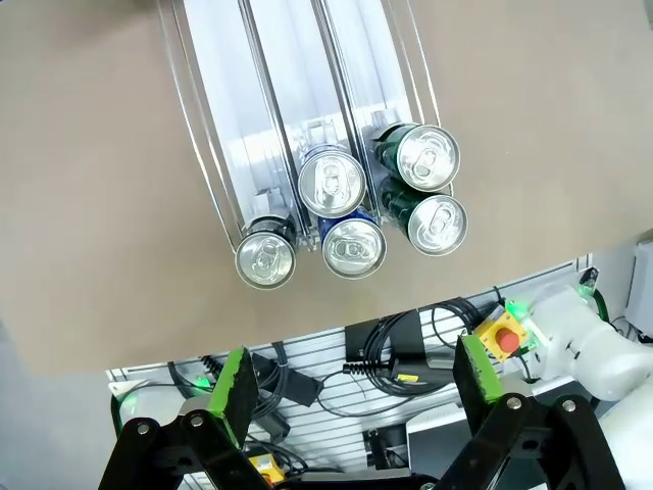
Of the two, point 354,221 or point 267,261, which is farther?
point 267,261

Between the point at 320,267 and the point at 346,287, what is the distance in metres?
0.042

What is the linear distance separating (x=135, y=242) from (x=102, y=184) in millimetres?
86

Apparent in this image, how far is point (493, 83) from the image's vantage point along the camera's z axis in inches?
15.07

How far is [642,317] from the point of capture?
56.53 inches

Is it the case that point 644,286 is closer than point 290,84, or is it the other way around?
point 290,84

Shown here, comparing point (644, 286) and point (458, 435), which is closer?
point (458, 435)

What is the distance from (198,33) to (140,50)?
7.5 centimetres

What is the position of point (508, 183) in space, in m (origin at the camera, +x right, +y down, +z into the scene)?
(0.232, -0.084, 0.426)

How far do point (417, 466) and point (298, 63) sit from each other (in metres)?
0.773

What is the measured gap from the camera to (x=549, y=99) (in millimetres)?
390

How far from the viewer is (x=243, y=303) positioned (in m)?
0.461

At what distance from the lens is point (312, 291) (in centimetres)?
45.9

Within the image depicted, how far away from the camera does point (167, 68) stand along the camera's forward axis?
1.177ft

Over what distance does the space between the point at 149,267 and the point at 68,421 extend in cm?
203.3

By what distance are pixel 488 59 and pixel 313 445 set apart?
788 millimetres

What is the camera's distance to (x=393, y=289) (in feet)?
1.525

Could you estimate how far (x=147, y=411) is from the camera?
1.985 ft

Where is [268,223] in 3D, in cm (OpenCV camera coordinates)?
(-5.4, -2.5, 34.2)

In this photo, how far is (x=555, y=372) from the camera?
1.914 ft

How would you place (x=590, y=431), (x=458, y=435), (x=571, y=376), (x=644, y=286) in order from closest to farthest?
(x=590, y=431)
(x=571, y=376)
(x=458, y=435)
(x=644, y=286)

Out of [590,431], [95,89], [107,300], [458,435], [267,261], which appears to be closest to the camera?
[590,431]

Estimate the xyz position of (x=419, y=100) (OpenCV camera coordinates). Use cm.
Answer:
(10.6, -16.9, 38.8)
